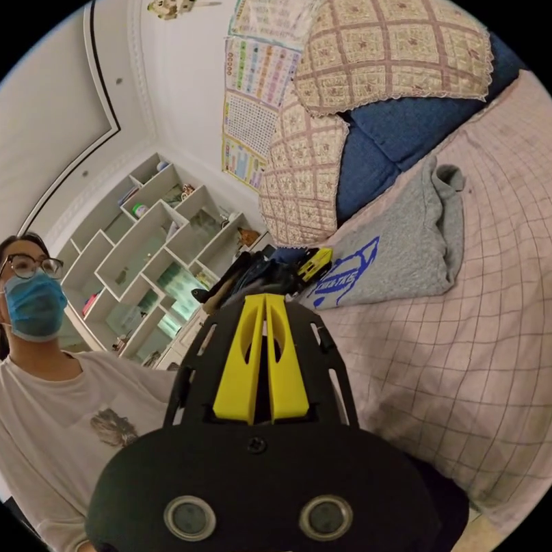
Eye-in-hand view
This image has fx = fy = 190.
1. Can you tell if the spot at pixel (198, 161) is more than 3.5ft away from the camera?
yes
2. Can you tell if the spot at pixel (362, 140) is more than 1ft away from the camera?
yes
3. Can you tell if the spot at pixel (282, 169) is more than 7ft away from the camera?
no
